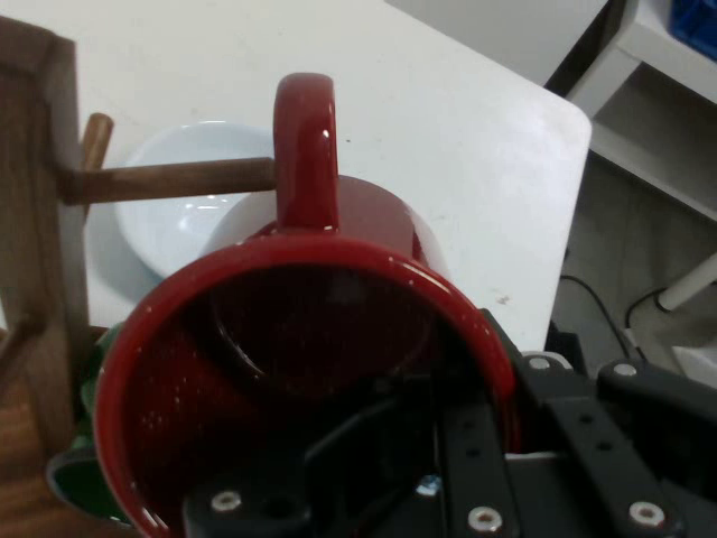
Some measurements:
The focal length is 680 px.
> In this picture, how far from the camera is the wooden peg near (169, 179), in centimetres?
approximately 19.4 centimetres
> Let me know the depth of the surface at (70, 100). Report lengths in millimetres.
approximately 173 millimetres
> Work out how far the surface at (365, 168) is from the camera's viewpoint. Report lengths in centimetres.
approximately 62.7 centimetres
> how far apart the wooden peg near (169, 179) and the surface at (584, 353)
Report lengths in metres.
approximately 1.377 metres
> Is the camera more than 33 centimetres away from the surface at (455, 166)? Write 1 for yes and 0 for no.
1
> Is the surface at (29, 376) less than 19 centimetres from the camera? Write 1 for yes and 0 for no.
0
